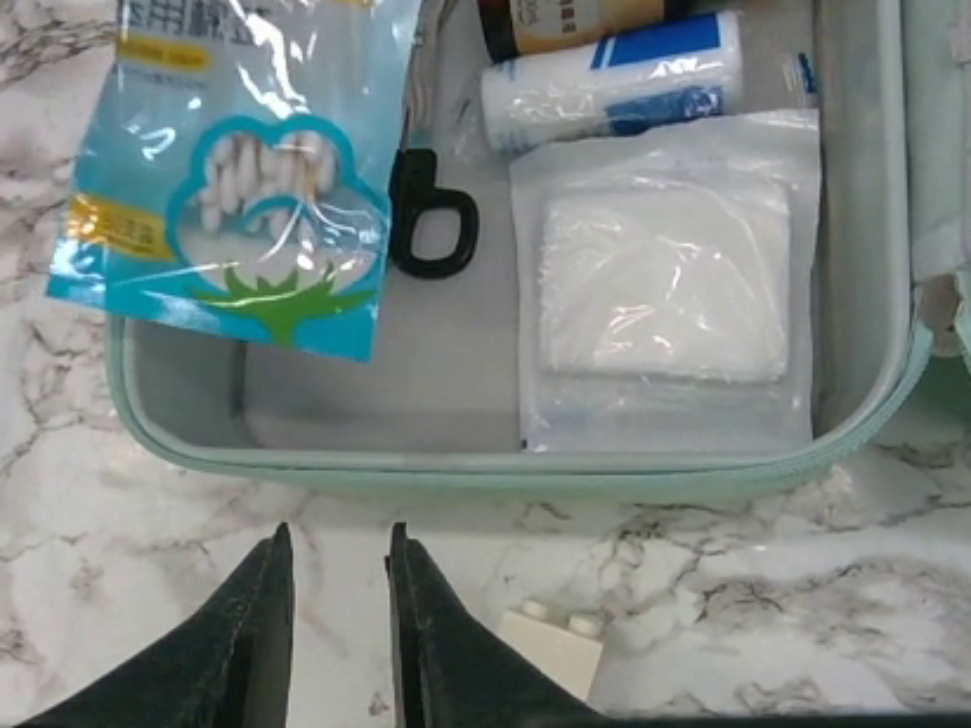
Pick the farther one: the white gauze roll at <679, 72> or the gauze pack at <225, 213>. Of the pair the white gauze roll at <679, 72> and the gauze pack at <225, 213>, the one farther out is the white gauze roll.
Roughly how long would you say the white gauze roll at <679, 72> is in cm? The physical length of the white gauze roll at <679, 72> comes to roughly 8.2 centimeters.
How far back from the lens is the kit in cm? Seen from the camera, the kit lies at a depth of 21.8 centimeters.
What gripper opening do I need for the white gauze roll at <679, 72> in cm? The white gauze roll at <679, 72> measures 3.1 centimeters across.
